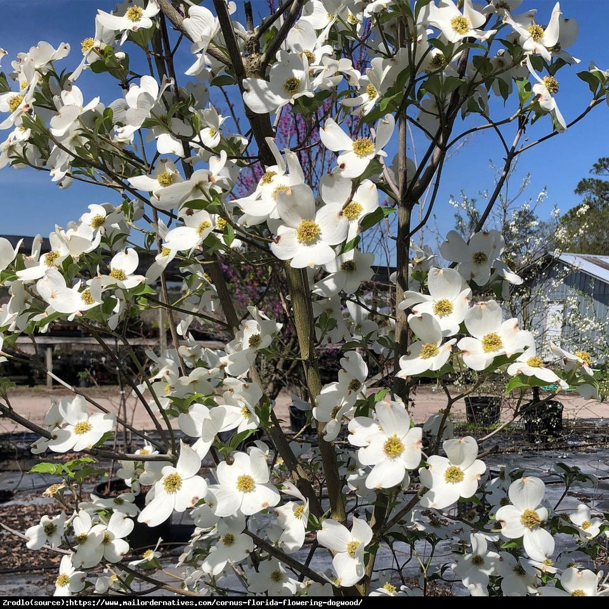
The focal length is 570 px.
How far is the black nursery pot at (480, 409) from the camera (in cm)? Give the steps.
Endpoints: (465, 411), (500, 411)
Physical span ≈ 29.4 cm
Span in pixels = 500 - 465 = 35 px
Depth = focal length · physical span / span in pixels = 570 · 29.4 / 35 = 478.8 cm
